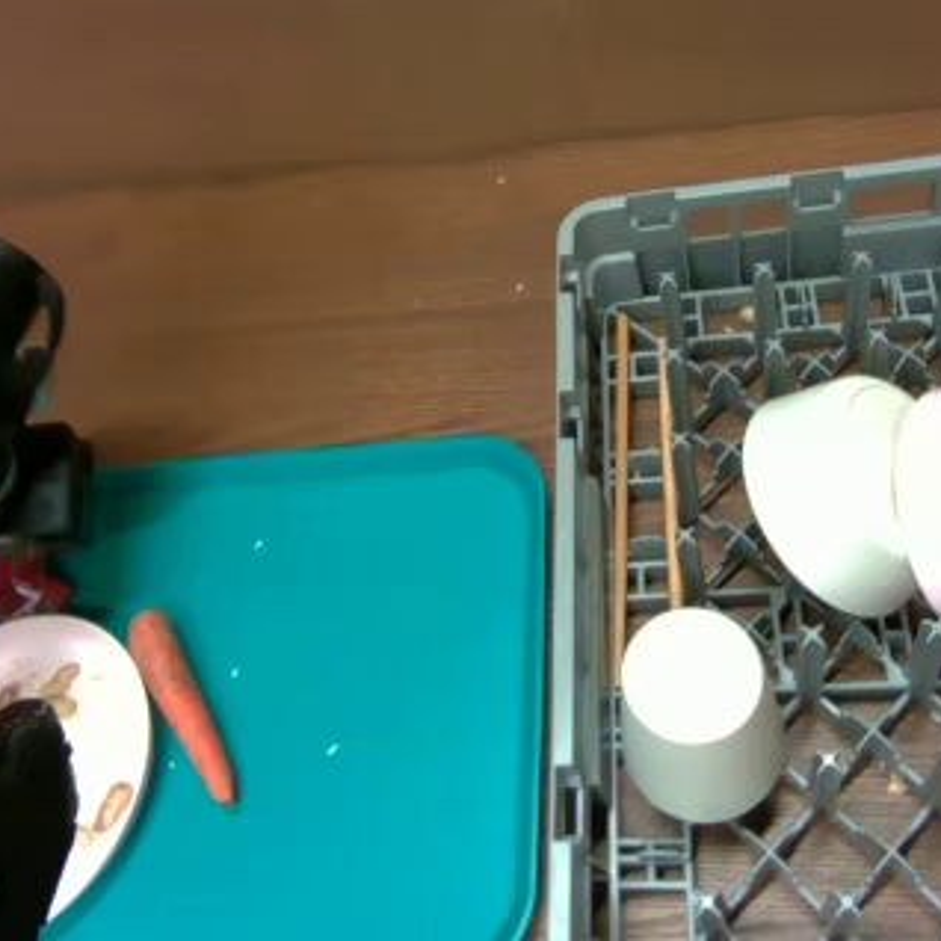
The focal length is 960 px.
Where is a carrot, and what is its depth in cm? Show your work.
Position in the image: (155, 640)
Edges: (140, 613), (226, 805)
Span in pixels = sqrt((226 - 140)^2 + (805 - 613)^2) = 210 px
True span ≈ 12.5 cm
Distance from the camera = focal length * true span / span in pixels = 960 * 12.5 / 210 = 57.1 cm
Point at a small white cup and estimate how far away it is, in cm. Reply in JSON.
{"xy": [699, 714], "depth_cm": 37.4}
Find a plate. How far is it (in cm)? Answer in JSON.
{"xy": [4, 670], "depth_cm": 59.3}
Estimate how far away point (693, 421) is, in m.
0.572
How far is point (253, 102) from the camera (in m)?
0.755
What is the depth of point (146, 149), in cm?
81.2
